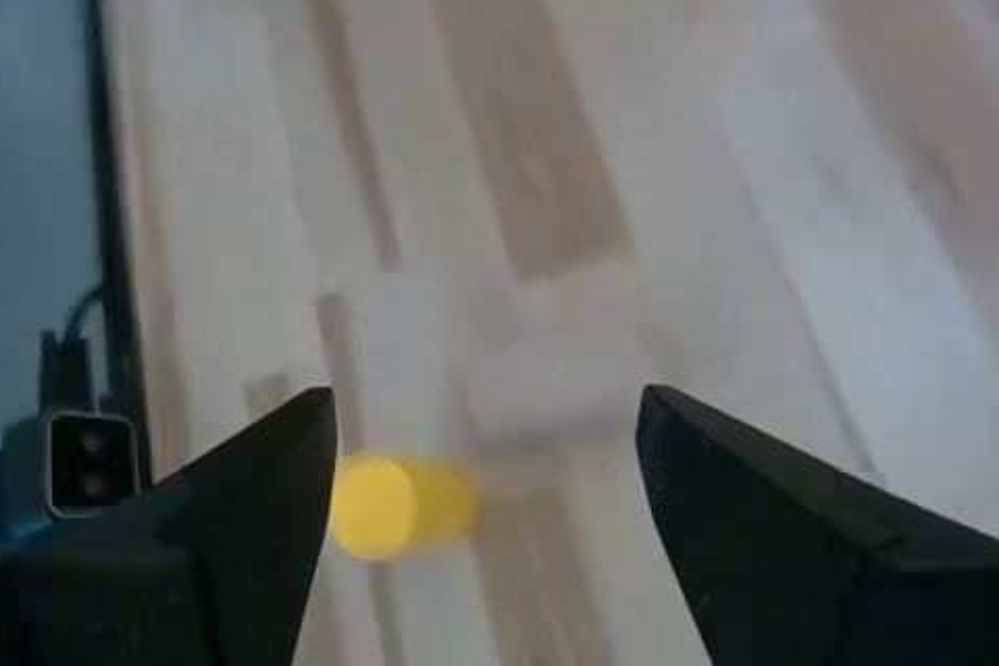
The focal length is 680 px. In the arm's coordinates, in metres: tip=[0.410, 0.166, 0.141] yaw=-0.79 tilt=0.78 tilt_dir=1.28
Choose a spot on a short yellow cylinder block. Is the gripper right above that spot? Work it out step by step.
Short yellow cylinder block: at (402, 502)
Where the gripper would land: (626, 472)
Gap right in the image ≈ -0.054 m
Gap up in the image ≈ -0.011 m
Image right, in the arm's axes = (cos(yaw), sin(yaw)) = (cos(-0.79), sin(-0.79)) = (0.704, -0.710)
Image up, in the arm's axes = (-sin(yaw), cos(yaw)) = (0.710, 0.704)
Move = gap right * image right + gap up * image up = -0.054 * (0.704, -0.710) + (-0.011) * (0.710, 0.704) = (-0.046, 0.031) m
Goal = tip + move = (0.410, 0.166) + (-0.046, 0.031) = (0.364, 0.197) m
Length of the move = sqrt((-0.046)^2 + 0.031^2) = 0.055 m
Lined up (within 0.02 m)? 0.055 >= 0.02, so no
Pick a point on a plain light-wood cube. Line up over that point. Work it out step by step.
Plain light-wood cube: at (544, 386)
Where the gripper would land: (626, 472)
Gap right in the image ≈ -0.026 m
Gap up in the image ≈ 0.032 m
Image right, in the arm's axes = (cos(yaw), sin(yaw)) = (cos(-0.79), sin(-0.79)) = (0.704, -0.710)
Image up, in the arm's axes = (-sin(yaw), cos(yaw)) = (0.710, 0.704)
Move = gap right * image right + gap up * image up = -0.026 * (0.704, -0.710) + 0.032 * (0.710, 0.704) = (0.004, 0.041) m
Goal = tip + move = (0.410, 0.166) + (0.004, 0.041) = (0.414, 0.207) m
Length of the move = sqrt(0.004^2 + 0.041^2) = 0.041 m
Lined up to begin with (within 0.02 m)? 0.041 >= 0.02, so no
